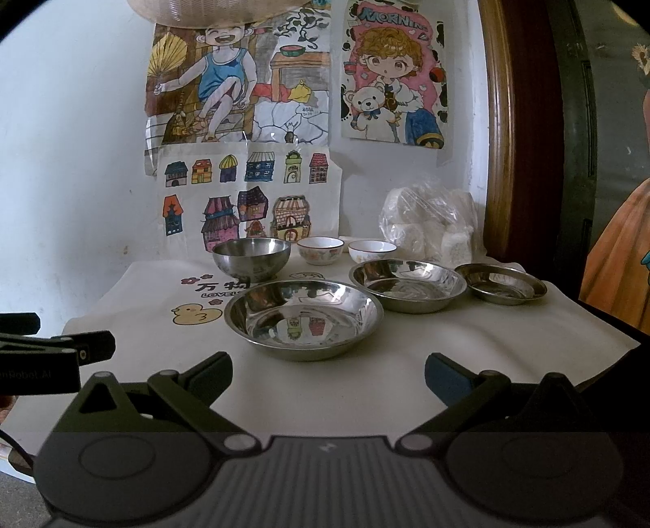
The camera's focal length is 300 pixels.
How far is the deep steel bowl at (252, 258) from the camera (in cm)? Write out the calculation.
True span ≈ 10.8 cm
Edge pixels: (215, 263), (287, 260)
Span in the image = sqrt((287 - 215)^2 + (263 - 260)^2) = 72 px
Distance = focal length * true span / span in the image = 300 * 10.8 / 72 = 45.0 cm
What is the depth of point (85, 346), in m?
0.13
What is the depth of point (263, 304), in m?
0.35
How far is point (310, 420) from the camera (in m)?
0.20
